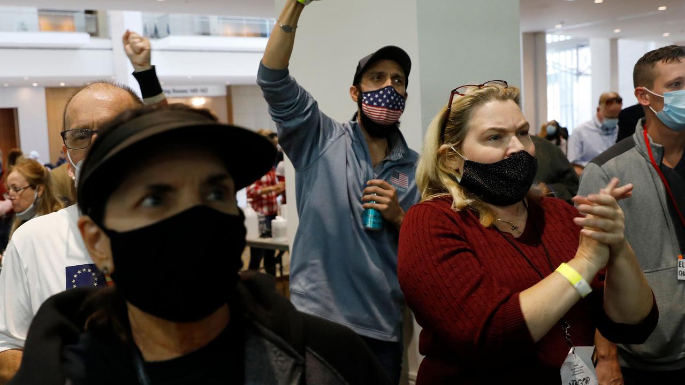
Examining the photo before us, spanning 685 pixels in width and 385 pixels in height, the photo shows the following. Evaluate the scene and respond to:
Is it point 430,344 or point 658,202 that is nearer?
point 430,344

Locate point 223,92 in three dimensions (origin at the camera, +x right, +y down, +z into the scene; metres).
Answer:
(-4.33, -3.67, 23.44)

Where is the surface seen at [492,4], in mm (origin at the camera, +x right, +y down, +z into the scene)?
(875, -1097, 3738)

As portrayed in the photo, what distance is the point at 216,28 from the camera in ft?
64.3

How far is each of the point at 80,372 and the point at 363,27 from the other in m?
2.88

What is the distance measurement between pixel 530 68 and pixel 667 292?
13.0 m

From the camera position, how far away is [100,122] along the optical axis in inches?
73.0

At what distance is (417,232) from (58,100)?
22.0 meters

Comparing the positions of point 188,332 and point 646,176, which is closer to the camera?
point 188,332

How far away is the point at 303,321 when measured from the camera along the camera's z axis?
46.0 inches

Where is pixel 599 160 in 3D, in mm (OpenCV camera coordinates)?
(1103, -137, 2756)

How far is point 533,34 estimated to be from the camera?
48.4 feet

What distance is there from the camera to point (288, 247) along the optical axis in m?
5.12

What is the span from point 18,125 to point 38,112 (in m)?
0.78

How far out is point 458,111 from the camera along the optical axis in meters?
2.02

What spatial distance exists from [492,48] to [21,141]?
20803mm

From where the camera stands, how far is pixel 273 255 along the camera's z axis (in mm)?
7504

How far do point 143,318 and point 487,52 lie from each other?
3.06 metres

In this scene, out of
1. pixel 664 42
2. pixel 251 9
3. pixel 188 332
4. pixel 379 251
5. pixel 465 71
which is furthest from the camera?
pixel 664 42

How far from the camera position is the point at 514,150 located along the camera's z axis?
1924 mm

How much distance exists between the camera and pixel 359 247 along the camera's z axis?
2.54 m

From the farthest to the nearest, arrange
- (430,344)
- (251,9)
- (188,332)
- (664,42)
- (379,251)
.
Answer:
(664,42)
(251,9)
(379,251)
(430,344)
(188,332)
